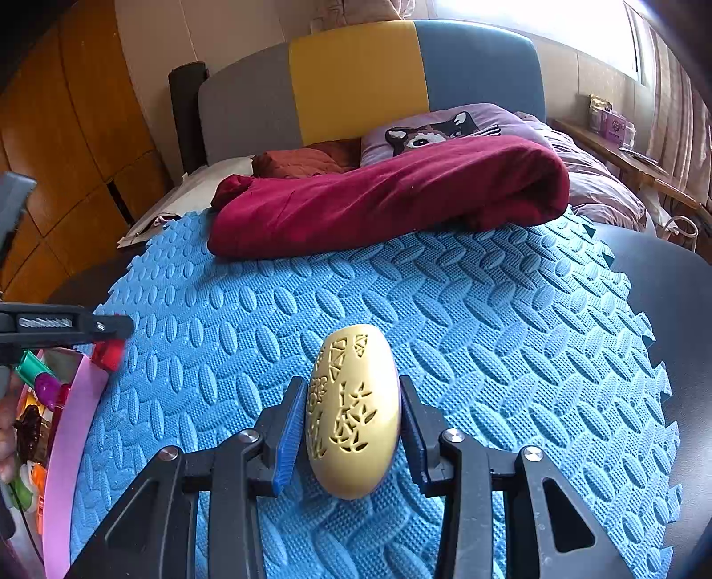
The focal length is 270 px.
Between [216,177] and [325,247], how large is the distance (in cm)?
50.2

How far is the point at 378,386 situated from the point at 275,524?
8.0 cm

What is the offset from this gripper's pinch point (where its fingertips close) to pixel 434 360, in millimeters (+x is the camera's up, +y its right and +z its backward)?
(11, 42, -6)

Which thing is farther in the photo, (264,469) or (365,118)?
(365,118)

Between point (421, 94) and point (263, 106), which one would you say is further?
point (263, 106)

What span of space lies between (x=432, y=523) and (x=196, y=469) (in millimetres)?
91

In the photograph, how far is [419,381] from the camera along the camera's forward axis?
0.129 m

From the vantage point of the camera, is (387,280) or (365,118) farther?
(365,118)

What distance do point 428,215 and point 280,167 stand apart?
1.125 ft

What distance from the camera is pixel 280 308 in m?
0.178

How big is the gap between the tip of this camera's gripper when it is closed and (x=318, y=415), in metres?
0.035

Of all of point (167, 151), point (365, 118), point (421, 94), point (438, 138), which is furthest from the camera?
point (167, 151)

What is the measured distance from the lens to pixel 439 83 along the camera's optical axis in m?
0.518

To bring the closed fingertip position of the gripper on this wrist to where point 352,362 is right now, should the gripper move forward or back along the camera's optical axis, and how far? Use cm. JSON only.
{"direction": "back", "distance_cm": 2.3}

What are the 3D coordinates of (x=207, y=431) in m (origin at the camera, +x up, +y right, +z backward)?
(-0.066, -0.078, -0.125)

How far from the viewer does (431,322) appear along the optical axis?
151 mm

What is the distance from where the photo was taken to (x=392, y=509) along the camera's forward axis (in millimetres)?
90

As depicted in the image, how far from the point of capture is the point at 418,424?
8.3 cm

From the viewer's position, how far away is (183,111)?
69.0cm

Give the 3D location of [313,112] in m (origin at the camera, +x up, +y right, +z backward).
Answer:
(0.577, -0.103, -0.636)

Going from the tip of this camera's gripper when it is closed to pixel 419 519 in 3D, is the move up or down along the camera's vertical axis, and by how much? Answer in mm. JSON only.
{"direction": "down", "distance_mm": 49}

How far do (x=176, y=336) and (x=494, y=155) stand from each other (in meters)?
0.267

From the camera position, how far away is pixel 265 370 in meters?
0.147

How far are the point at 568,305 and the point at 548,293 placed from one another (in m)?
0.017

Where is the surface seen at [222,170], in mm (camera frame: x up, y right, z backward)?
(341, -308, -549)

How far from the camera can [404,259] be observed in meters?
0.190

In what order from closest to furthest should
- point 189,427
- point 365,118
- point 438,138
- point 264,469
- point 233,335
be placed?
point 264,469
point 189,427
point 233,335
point 438,138
point 365,118
